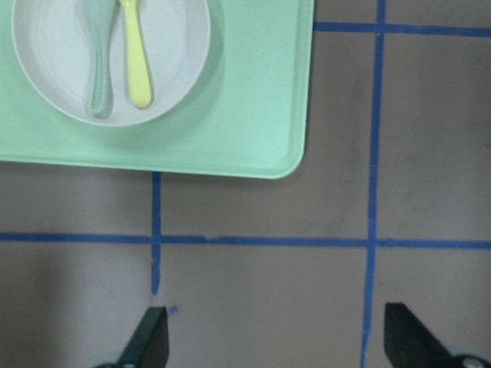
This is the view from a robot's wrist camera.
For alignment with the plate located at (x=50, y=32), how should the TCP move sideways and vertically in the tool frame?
22.5 centimetres left, then 19.8 centimetres up
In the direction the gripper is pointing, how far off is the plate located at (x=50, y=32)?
about 23.9 centimetres
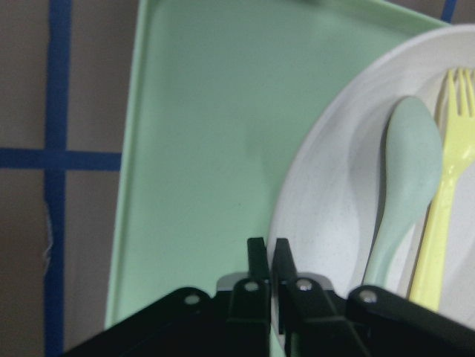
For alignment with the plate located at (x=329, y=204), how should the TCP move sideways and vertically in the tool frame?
3.2 centimetres right, then 2.0 centimetres up
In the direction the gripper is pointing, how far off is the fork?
about 3.4 centimetres
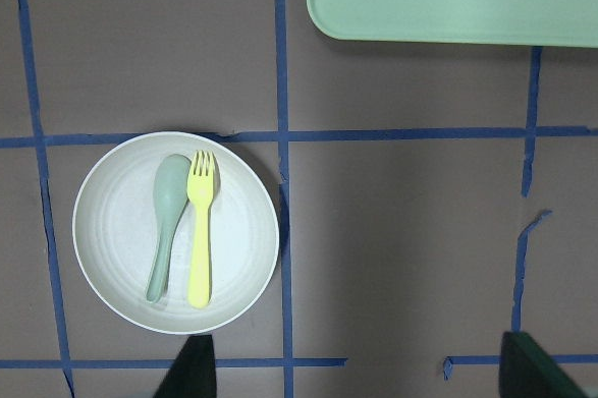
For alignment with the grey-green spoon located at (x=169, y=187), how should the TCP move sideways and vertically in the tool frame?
16.6 centimetres left, then 1.6 centimetres up
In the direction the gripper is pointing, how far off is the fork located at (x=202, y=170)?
about 30.8 centimetres
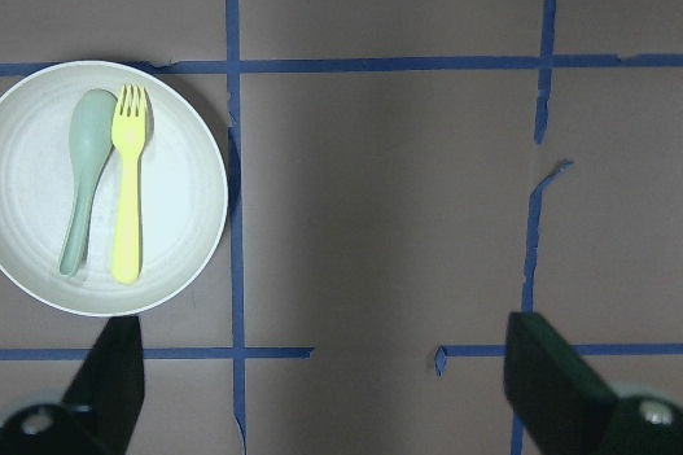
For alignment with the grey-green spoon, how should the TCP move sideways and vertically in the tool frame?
16.3 centimetres left, then 0.3 centimetres up
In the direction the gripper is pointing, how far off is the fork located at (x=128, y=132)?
about 30.8 centimetres
